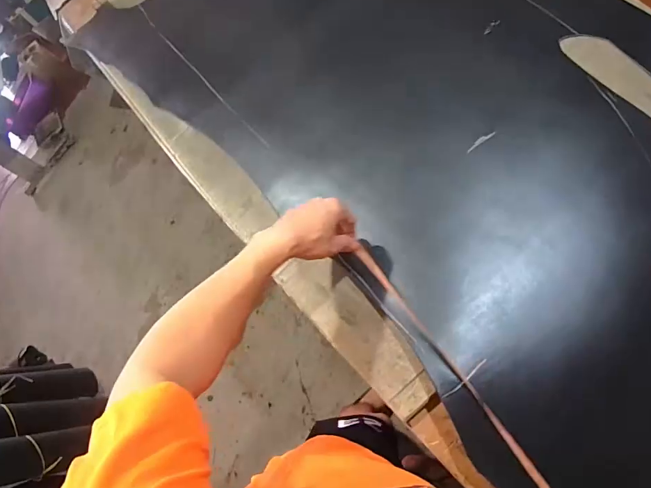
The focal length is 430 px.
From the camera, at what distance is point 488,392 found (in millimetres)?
521

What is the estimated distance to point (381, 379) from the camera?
59.4 centimetres

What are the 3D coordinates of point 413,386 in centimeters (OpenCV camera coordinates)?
(12.3, 20.0, 57.0)

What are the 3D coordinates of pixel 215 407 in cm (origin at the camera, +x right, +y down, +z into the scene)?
(-42.4, 61.5, 150.4)

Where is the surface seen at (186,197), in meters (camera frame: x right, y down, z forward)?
(-0.598, -0.208, 1.780)

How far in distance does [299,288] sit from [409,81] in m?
0.41

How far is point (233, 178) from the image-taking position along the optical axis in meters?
0.76

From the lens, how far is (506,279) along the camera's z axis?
57.1 centimetres

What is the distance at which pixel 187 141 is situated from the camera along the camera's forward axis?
81.8cm

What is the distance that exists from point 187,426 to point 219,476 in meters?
1.44

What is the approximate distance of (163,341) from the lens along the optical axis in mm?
368

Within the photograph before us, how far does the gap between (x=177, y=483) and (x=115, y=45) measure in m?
1.20

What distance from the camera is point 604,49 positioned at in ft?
2.12

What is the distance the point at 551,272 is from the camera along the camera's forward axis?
0.57 metres

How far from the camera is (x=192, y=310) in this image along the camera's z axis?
1.280ft
